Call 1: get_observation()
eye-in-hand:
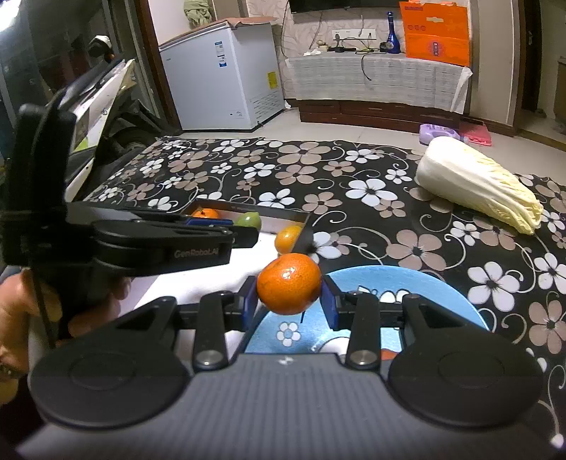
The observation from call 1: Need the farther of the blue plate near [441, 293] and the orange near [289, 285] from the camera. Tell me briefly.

The blue plate lies farther out.

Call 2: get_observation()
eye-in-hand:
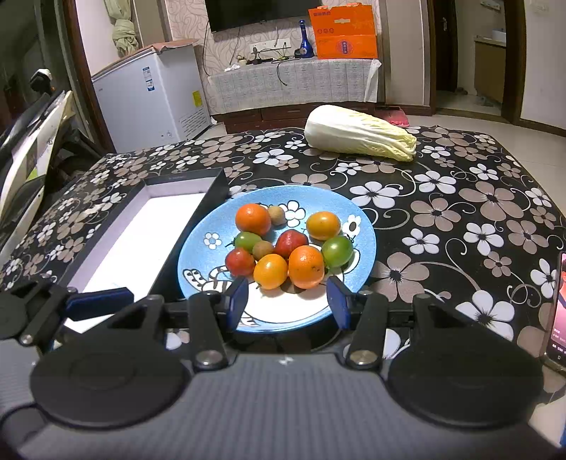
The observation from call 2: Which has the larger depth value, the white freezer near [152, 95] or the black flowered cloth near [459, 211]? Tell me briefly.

The white freezer, by depth.

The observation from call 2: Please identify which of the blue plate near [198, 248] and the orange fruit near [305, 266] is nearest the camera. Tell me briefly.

Pretty sure it's the orange fruit.

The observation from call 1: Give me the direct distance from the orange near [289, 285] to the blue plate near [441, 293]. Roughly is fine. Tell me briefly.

About 6 inches apart.

